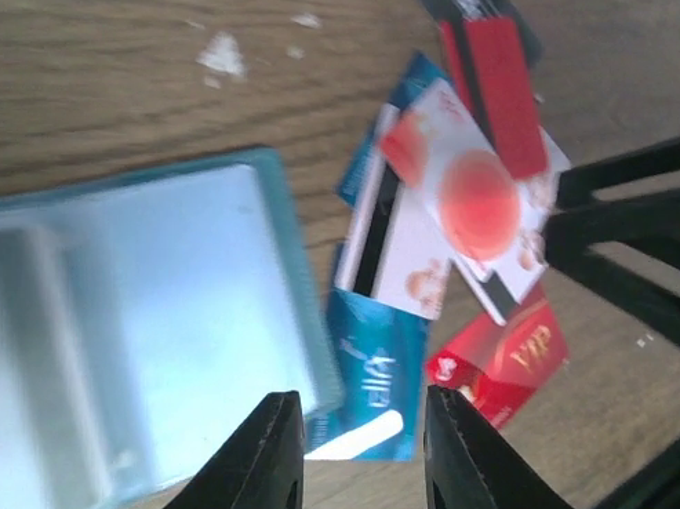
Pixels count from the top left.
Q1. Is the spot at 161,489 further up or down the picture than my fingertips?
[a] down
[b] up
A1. [a]

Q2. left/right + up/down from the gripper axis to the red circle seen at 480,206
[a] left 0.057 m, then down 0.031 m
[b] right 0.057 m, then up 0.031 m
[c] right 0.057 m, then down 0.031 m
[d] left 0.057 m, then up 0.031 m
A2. [c]

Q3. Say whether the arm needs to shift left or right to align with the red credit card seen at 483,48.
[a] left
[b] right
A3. [b]

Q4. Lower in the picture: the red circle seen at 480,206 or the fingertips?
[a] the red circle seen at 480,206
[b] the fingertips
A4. [b]

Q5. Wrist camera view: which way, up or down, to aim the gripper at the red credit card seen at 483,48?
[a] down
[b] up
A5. [b]

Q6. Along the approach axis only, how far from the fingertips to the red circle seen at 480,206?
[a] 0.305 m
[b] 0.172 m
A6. [b]

